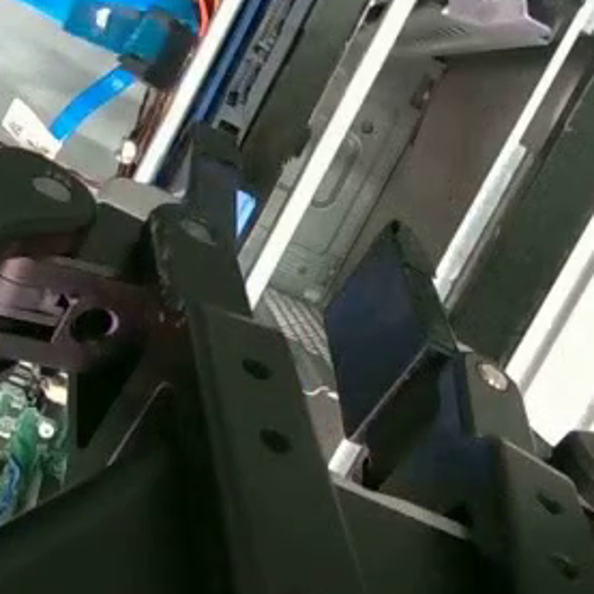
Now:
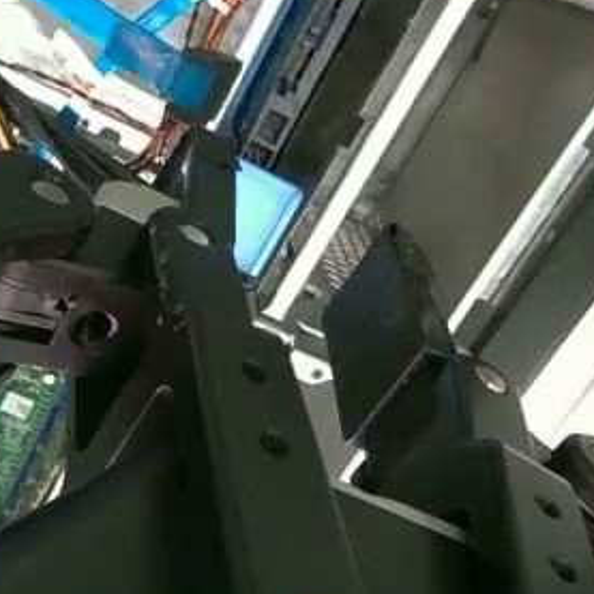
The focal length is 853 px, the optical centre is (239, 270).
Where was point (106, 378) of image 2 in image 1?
on the gripper
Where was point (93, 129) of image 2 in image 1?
hidden
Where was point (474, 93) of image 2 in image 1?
[414, 168]
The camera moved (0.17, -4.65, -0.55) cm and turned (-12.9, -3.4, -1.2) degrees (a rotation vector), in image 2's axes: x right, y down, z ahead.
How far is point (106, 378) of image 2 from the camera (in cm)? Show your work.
Same point in image 1: it moves with the camera, so can't triangulate
Estimated depth ≈ 11.6 cm
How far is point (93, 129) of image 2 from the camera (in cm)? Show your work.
Same point in image 1: hidden, so can't triangulate
Estimated depth ≈ 30.5 cm
